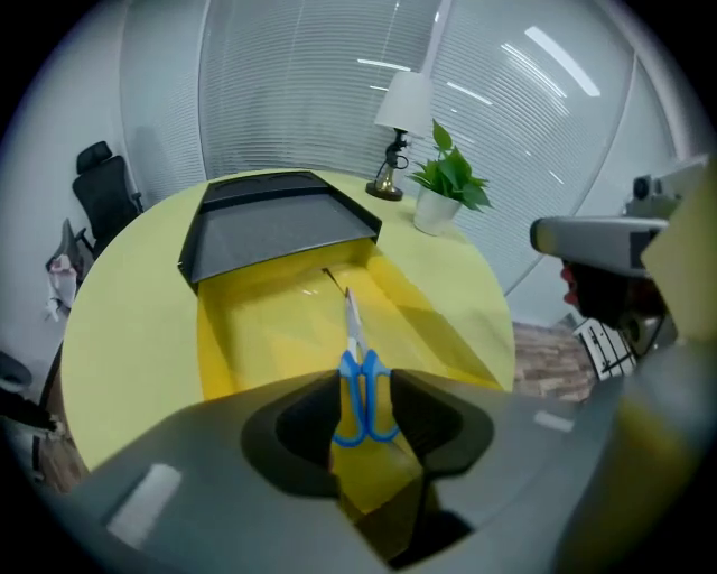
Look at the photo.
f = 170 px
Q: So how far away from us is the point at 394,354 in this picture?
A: 16.0 cm.
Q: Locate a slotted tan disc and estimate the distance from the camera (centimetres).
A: Not in the image.
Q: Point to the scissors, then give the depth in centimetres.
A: 355,335, 16.1 cm
